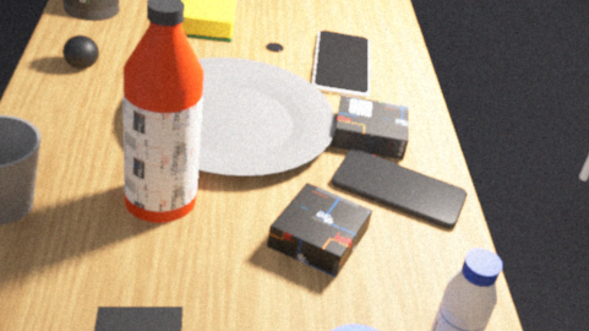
Prompt: What's the z-distance of the phone at pixel (x=342, y=64) from the camera (centimetres)? No need to be exact. Leave out the unit.
Response: 100

Prompt: I need the actual distance from the phone at pixel (x=342, y=64) to point (x=129, y=151), not the on-screen one. In centimetres, please. No need to be exact. Leave out the unit.
Response: 39

Prompt: Which is the closer of the two, the bottle at pixel (x=463, y=313) or point (x=330, y=33)?
Response: bottle at pixel (x=463, y=313)

Prompt: Point (x=172, y=17) and the bottle at pixel (x=463, y=313): distance (centimetres)? No need to be exact. Leave out the unit.
Response: 34

Prompt: Which sits further from the lens, point (x=254, y=131) or point (x=172, y=17)?
Response: point (x=254, y=131)

